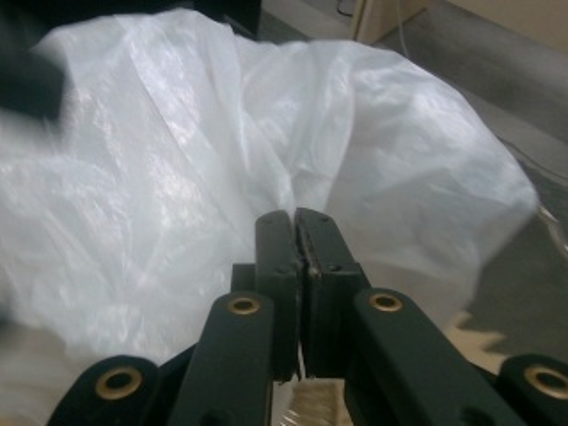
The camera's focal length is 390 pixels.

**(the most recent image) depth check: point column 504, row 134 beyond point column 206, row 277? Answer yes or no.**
yes

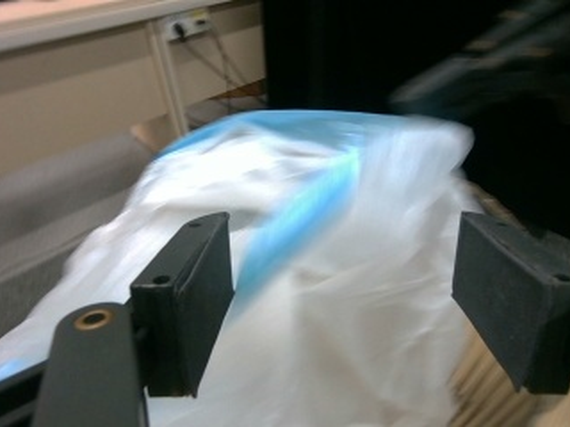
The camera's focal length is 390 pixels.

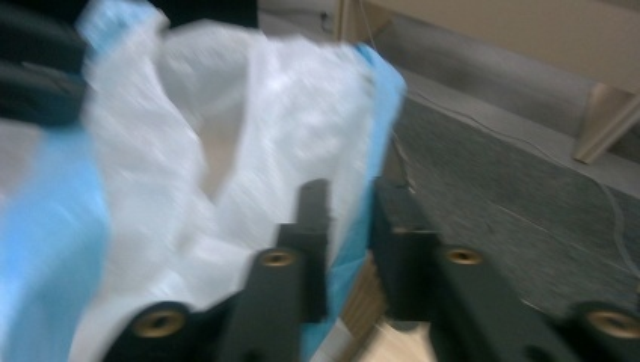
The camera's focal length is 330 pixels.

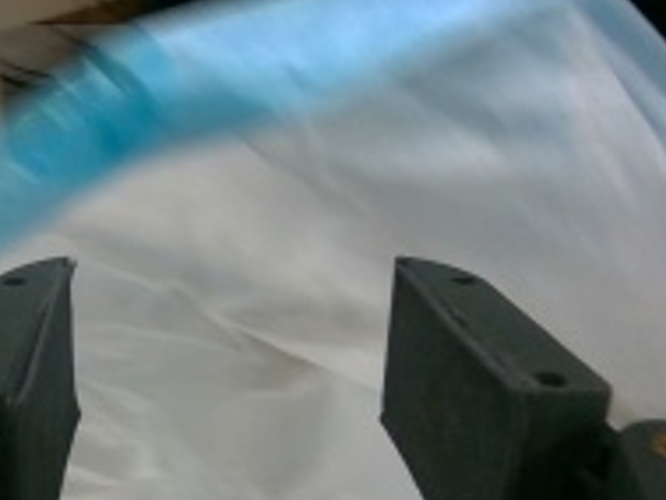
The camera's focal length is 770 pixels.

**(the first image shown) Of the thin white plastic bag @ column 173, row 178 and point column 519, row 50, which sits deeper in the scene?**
point column 519, row 50

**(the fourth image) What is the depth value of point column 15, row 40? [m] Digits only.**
2.003

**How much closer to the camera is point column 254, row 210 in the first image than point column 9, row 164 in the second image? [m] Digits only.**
1.158

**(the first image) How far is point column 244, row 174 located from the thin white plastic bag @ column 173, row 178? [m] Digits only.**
0.026

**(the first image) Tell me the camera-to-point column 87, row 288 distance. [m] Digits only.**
0.132

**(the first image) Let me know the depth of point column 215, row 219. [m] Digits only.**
0.139

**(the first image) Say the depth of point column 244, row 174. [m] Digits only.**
0.143

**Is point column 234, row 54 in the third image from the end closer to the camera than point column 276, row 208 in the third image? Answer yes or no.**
no

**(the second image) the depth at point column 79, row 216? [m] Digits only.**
1.626

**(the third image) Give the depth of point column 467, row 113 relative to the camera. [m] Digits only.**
1.501

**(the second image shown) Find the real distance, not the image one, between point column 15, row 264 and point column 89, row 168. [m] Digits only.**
0.615

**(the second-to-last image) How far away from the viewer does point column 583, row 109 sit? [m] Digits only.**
1.566

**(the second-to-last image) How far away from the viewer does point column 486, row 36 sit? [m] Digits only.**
1.261

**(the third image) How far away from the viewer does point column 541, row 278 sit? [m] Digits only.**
1.048

